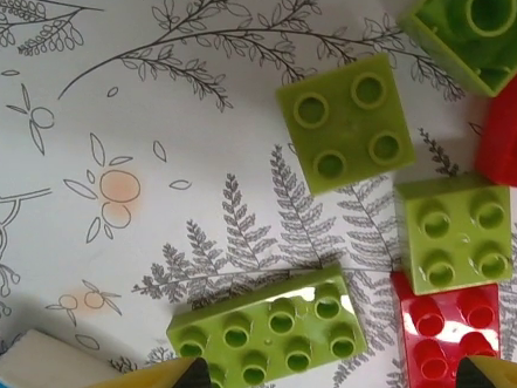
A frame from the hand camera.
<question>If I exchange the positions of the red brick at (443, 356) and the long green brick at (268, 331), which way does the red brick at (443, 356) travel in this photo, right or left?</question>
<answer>left</answer>
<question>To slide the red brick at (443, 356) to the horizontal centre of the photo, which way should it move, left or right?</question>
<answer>left</answer>
